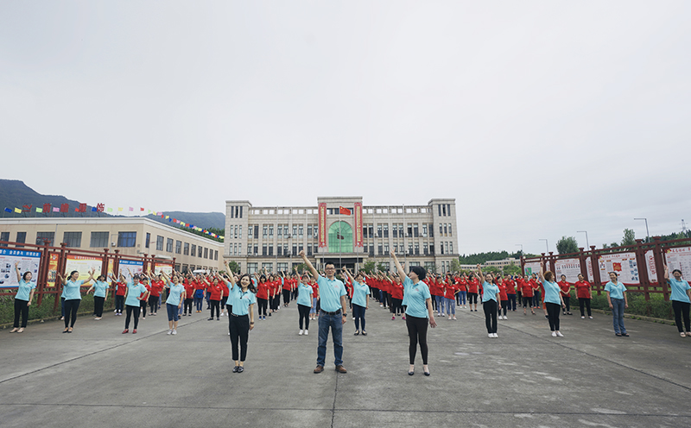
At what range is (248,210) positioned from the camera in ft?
246

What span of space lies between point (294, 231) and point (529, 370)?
69874mm

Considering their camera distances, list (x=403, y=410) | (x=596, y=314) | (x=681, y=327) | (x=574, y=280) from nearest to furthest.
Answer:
(x=403, y=410) < (x=681, y=327) < (x=596, y=314) < (x=574, y=280)

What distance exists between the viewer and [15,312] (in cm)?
1074

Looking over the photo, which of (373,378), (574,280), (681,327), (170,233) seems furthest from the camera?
(170,233)

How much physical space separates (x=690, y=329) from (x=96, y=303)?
68.3 ft

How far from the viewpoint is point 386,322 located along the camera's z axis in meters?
13.7

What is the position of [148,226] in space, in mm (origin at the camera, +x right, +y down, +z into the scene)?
(-29965, 1901, 51844)

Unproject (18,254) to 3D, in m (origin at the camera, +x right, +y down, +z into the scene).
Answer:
(-12.15, 1.49, 12.70)

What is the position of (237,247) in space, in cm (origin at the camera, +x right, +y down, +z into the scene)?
(-2309, 714, 7331)

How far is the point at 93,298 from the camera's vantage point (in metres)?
15.9

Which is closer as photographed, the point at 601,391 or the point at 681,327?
the point at 601,391

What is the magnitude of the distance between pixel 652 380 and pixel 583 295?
9705mm

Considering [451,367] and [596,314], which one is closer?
[451,367]

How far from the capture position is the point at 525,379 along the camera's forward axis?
581 cm

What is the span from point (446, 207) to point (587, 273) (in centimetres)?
5891

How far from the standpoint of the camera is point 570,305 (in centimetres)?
1833

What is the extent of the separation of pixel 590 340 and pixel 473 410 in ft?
22.7

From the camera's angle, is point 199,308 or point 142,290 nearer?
point 142,290

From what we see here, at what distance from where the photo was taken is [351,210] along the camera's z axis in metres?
72.3

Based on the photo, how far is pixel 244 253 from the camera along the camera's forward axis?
73.3 meters

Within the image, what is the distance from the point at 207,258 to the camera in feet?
237

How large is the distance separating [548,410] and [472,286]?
45.0ft
